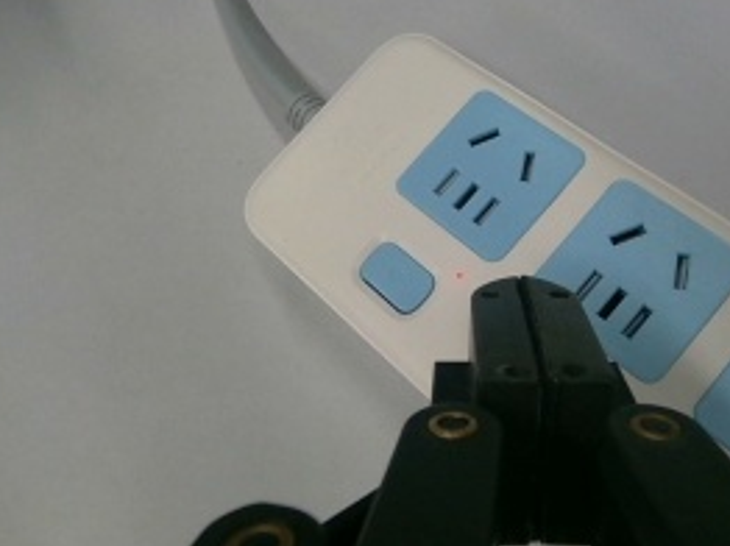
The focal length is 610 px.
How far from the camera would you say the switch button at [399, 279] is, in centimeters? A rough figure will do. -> 14
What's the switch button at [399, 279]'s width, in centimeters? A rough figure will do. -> 1
